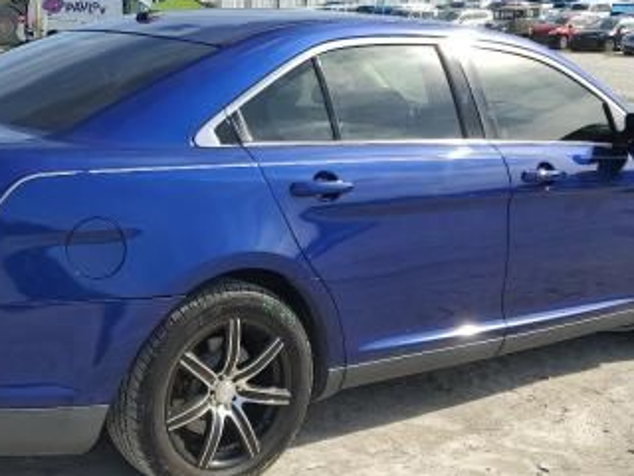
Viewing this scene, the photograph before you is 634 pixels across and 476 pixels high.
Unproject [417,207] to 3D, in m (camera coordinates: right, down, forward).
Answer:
(0.37, -0.11, 4.04)

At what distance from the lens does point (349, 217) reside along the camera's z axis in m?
3.83

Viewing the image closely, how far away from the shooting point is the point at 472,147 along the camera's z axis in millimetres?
4323

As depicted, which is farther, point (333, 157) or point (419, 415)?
point (419, 415)

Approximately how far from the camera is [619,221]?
193 inches

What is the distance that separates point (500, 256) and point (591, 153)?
2.49 feet

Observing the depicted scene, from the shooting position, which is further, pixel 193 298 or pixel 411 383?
pixel 411 383

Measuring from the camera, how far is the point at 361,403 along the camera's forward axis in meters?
4.69

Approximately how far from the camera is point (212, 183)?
3441 millimetres

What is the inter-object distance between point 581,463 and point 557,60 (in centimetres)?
181

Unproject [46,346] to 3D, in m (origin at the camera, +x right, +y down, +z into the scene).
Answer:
(-0.82, 0.33, 3.13)

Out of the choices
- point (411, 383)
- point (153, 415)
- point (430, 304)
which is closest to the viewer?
point (153, 415)

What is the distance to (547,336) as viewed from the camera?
4697mm

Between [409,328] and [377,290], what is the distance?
0.86ft

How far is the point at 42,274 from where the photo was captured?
10.1 ft

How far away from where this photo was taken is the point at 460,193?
13.8 feet

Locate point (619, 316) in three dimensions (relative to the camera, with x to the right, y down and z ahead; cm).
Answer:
(141, 37, 505)

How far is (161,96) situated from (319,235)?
2.40 feet

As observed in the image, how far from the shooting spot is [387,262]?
3.96 m

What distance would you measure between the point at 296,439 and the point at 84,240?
1492 mm

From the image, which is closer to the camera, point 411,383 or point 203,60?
point 203,60

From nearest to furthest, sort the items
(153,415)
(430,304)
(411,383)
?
(153,415)
(430,304)
(411,383)

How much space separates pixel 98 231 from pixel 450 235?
155cm
